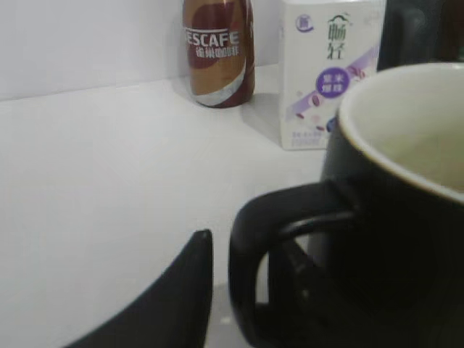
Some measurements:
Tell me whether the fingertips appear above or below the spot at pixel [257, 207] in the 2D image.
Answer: Below.
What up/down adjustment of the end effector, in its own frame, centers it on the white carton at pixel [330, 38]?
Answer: Up: 0.069m.
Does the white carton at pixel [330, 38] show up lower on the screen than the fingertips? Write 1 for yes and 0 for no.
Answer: 0.
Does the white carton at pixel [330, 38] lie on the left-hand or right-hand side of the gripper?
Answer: Right.
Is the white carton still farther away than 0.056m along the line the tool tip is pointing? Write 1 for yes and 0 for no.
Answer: 1
